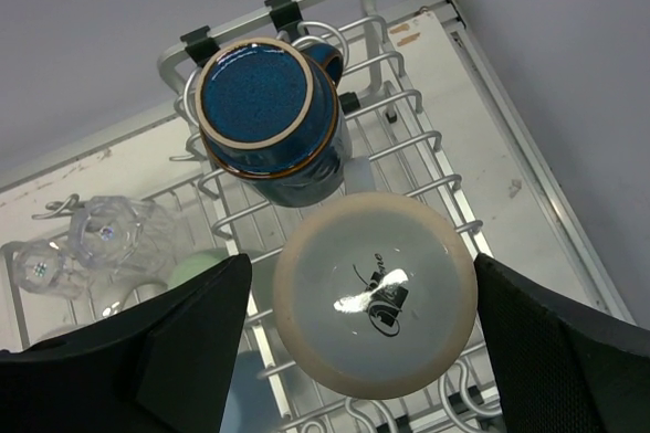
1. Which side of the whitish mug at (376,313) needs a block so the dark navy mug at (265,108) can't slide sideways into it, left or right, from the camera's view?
left
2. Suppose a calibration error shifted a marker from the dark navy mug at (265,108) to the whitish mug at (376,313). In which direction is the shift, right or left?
right
